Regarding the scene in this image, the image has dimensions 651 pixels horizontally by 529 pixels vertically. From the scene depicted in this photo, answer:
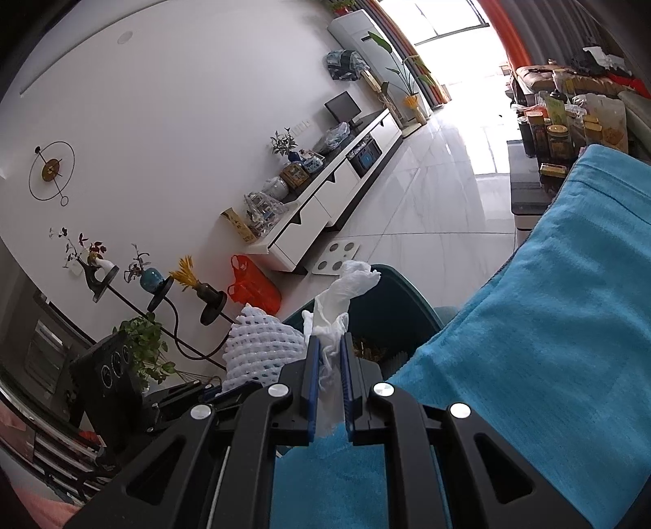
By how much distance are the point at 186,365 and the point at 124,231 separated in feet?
3.16

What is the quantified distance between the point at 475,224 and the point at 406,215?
480mm

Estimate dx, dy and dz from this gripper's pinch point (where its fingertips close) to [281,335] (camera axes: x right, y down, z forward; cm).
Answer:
(-4.7, 1.6, 11.1)

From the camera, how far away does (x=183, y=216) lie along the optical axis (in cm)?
139.2

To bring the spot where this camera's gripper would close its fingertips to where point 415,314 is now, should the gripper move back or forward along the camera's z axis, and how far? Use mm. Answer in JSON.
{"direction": "forward", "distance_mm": 130}

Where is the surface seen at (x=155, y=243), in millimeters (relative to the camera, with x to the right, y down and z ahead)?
(-1088, -244, 1291)

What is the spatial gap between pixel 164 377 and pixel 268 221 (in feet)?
3.88

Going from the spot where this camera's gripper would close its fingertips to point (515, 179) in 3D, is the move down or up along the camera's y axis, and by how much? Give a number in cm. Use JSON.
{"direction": "up", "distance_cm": 36.6}

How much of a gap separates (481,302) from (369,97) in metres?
3.14

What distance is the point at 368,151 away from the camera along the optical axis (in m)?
1.92

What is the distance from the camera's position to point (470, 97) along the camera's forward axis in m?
2.21

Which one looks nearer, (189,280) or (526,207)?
(526,207)

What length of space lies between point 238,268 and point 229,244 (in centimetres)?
20.4

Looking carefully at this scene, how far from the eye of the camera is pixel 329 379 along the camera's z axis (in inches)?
4.56

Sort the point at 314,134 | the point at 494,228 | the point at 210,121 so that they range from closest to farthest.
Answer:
the point at 494,228 → the point at 210,121 → the point at 314,134

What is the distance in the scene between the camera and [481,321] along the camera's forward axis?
12.1 cm

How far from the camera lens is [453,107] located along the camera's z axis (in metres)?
2.29

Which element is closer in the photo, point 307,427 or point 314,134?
point 307,427

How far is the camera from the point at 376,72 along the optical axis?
6.825 feet

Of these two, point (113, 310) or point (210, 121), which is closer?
point (113, 310)

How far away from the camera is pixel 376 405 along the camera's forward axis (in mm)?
79

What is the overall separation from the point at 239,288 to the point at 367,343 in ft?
4.24

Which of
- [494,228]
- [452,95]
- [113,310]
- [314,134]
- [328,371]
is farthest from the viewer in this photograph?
[452,95]

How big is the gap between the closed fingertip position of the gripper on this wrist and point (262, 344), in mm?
125

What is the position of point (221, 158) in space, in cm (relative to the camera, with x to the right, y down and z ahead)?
(-75.5, -87.1, 149.8)

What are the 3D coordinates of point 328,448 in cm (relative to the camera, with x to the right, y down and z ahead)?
(0.0, 9.9, 12.5)

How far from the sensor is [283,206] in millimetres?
1609
